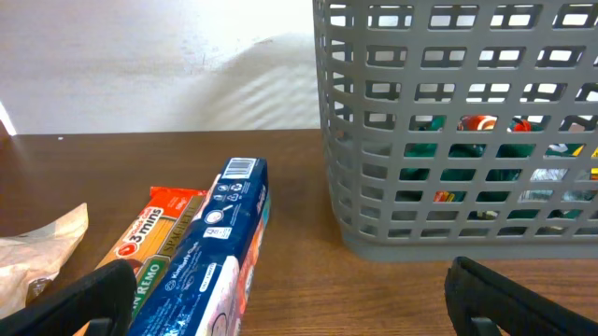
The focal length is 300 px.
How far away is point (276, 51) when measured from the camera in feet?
1.802

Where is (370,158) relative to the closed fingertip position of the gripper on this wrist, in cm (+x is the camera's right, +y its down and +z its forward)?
(5.6, -4.2, 14.5)

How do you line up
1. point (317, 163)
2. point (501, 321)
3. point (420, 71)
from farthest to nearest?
point (317, 163) > point (420, 71) > point (501, 321)

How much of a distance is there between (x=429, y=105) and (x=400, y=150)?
0.128ft

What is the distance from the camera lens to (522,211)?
26.8cm

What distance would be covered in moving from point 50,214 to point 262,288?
31.6 cm

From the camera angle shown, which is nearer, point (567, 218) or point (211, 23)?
point (567, 218)

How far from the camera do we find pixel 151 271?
0.890 ft

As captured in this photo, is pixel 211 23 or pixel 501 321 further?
pixel 211 23

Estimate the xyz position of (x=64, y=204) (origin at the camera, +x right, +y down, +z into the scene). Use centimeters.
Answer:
(-32.4, 5.0, 41.4)

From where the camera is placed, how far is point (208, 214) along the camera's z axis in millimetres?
276

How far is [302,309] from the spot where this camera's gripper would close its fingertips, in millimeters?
197

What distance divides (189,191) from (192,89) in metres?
0.283

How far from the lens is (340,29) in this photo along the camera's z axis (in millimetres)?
199

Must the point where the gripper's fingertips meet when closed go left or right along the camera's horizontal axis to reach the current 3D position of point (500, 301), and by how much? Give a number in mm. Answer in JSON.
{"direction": "right", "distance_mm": 48}

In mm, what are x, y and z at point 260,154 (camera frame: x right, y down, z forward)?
(-70, -25, 531)

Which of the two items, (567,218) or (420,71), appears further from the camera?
(567,218)

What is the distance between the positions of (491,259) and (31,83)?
31.42 inches

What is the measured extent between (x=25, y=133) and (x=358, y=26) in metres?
0.751

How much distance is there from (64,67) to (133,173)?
27.2 cm

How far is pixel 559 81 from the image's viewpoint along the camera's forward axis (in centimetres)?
19.0

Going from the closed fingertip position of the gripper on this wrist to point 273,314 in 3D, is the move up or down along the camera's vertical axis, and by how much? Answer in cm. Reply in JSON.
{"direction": "down", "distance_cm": 9.5}

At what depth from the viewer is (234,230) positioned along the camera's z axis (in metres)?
0.258

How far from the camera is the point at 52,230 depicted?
1.140 ft

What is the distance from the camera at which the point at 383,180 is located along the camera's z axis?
24.7cm

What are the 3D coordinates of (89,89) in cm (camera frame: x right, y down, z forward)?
(-40.7, -15.3, 57.9)

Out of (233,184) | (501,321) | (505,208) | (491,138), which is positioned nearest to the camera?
(501,321)
